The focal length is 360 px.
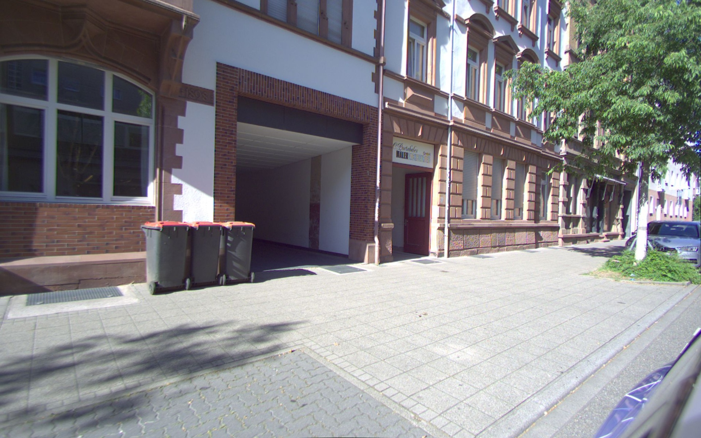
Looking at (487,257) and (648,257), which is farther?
(487,257)

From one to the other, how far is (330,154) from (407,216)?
11.2 ft

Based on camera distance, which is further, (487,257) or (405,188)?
(405,188)

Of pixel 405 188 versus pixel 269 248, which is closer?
pixel 269 248

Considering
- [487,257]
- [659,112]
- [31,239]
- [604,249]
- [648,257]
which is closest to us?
[31,239]

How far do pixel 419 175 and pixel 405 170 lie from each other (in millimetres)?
800

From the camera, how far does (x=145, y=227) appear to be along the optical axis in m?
5.82

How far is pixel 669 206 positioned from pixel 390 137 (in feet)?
118

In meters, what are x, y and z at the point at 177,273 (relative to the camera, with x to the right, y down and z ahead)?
(-2.64, 0.89, 5.68)

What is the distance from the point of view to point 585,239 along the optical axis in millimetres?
19202

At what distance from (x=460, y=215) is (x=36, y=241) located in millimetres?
10609

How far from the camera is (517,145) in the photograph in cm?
1403

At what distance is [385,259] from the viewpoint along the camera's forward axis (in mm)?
9763

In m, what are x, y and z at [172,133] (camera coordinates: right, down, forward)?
(-3.05, -1.38, 6.39)

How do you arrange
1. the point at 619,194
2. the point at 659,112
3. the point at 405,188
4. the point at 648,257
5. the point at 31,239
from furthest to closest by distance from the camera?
the point at 619,194 → the point at 405,188 → the point at 648,257 → the point at 659,112 → the point at 31,239

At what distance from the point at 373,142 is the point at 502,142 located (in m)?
6.50

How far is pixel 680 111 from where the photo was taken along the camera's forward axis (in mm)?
8915

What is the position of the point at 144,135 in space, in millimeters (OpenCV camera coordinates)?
(-3719, -1408, 6702)

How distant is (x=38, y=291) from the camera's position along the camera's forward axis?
523cm

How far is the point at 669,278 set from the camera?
28.0ft

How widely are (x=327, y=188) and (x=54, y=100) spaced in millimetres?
6688

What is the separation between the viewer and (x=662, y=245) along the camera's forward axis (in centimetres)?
1046

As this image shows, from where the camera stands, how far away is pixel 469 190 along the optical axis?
12555 millimetres
